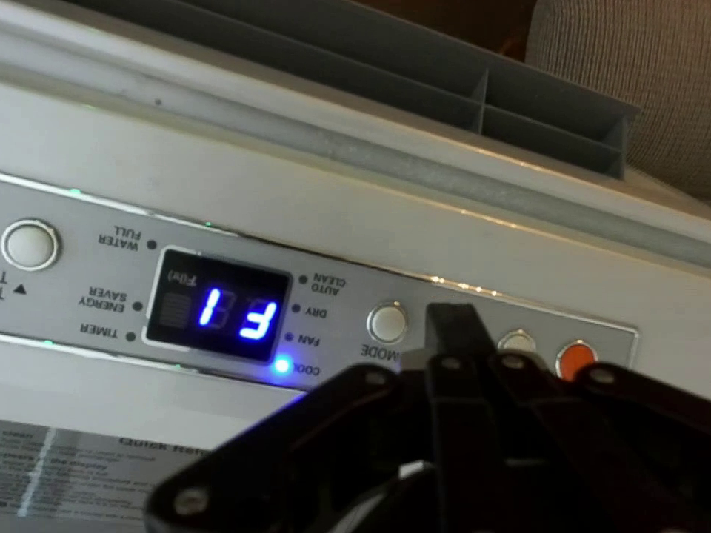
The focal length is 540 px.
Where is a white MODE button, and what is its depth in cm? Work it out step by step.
Pixel: (386, 323)
Edge pixels: (384, 303), (390, 344)
Span in pixels = √((390 − 384)² + (344 − 303)²) = 41 px
Physical span ≈ 1.5 cm
Distance = focal length × physical span ÷ span in pixels = 540 × 1.5 ÷ 41 = 19.8 cm
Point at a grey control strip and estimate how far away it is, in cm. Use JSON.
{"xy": [71, 266], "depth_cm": 16.7}
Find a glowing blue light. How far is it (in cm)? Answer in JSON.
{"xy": [281, 365], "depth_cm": 18.6}
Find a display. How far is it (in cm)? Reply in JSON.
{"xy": [218, 305], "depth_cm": 17.8}
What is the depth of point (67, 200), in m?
0.164
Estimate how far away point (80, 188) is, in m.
0.164
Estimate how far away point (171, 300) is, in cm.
17.5
